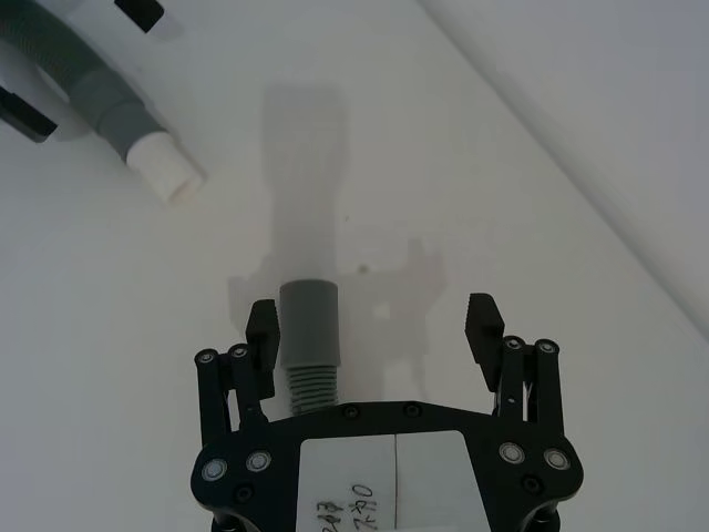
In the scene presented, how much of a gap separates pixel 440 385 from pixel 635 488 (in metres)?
0.11

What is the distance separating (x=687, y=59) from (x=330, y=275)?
0.20 m

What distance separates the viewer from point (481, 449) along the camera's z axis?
0.11 m

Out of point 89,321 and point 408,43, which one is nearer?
point 89,321

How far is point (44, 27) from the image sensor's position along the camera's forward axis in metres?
0.20

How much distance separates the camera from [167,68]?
0.734ft

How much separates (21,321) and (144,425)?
6.7 cm

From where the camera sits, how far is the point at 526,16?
253 millimetres

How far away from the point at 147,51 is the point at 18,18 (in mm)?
53

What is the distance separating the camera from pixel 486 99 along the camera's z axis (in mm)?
268

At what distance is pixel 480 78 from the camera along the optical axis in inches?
10.73

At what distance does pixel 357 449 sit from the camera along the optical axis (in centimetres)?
10.5

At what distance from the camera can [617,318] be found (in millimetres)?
252

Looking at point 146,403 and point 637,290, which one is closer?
point 146,403

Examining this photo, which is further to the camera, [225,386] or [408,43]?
[408,43]

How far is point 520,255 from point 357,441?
17.4 centimetres

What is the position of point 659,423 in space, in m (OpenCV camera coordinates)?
(0.165, 0.086, 0.234)

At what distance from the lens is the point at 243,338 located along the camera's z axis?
194 millimetres

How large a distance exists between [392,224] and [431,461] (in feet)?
0.47

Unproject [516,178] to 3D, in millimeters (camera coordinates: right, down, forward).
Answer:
(95, -52, 257)

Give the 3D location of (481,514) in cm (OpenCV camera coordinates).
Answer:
(2.6, 5.2, 9.1)
